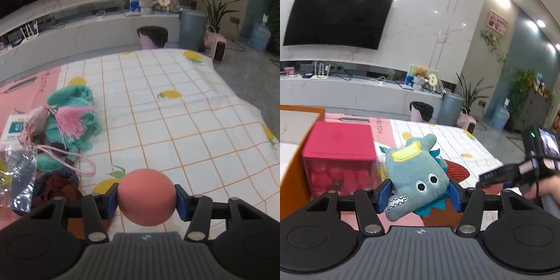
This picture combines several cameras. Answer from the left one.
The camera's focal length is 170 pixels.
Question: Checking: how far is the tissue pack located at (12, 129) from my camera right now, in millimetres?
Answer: Around 238mm.

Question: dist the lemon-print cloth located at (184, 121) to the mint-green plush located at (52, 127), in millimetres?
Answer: About 225mm apart.

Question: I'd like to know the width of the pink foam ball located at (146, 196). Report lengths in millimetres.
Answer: My estimate is 43mm.

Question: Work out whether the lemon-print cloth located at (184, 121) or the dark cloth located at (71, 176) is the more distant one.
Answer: It's the lemon-print cloth.

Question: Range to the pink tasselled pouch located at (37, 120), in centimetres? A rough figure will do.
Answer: It's 22cm away.

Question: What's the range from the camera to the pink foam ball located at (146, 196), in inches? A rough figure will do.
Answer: It's roughly 5in from the lens.

